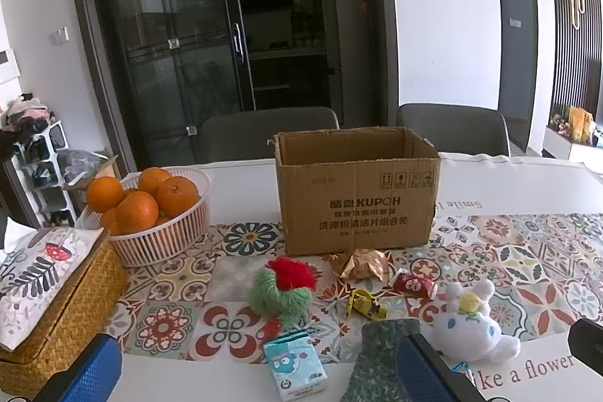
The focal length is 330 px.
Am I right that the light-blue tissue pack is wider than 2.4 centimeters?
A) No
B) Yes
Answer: B
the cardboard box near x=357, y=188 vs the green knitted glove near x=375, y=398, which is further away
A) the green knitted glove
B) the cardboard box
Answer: B
